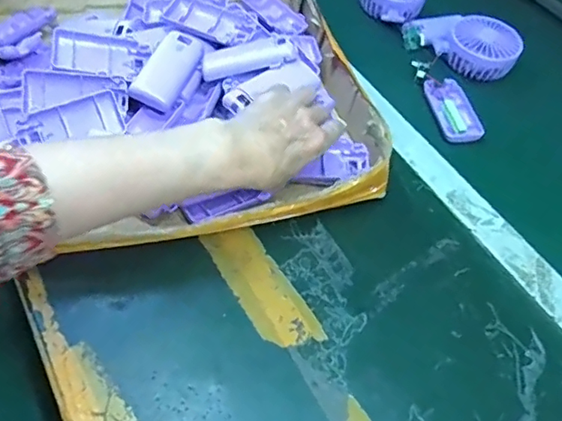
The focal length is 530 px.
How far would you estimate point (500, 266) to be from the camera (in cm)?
51.9

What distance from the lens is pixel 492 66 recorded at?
2.257 feet

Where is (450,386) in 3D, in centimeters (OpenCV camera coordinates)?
(13.7, 14.3, 44.2)

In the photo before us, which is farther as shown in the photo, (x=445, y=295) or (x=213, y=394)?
(x=445, y=295)

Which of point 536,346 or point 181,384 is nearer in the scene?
point 181,384

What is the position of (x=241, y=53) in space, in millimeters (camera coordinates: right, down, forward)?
(-40, -157, 530)

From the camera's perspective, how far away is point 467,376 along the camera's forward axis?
44.9 centimetres

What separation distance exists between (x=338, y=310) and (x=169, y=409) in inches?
6.41

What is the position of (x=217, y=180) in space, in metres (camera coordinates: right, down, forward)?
(-0.045, -0.021, 0.374)

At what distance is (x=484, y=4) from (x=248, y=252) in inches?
23.73

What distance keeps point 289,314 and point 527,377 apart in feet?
0.667

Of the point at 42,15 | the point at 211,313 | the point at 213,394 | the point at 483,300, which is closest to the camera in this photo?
the point at 213,394

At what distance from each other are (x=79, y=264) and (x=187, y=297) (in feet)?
0.323

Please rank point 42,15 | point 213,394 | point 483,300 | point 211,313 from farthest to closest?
point 42,15
point 483,300
point 211,313
point 213,394

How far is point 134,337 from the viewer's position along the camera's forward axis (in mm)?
430

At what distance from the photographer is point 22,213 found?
286 millimetres

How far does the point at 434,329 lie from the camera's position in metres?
0.472

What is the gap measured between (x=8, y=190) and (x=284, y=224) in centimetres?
27.8

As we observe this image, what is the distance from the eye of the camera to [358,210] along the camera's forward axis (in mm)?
535

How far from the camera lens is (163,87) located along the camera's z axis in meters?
0.523

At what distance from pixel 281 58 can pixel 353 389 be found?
30.7 cm

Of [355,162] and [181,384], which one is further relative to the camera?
[355,162]

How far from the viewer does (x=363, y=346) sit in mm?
452
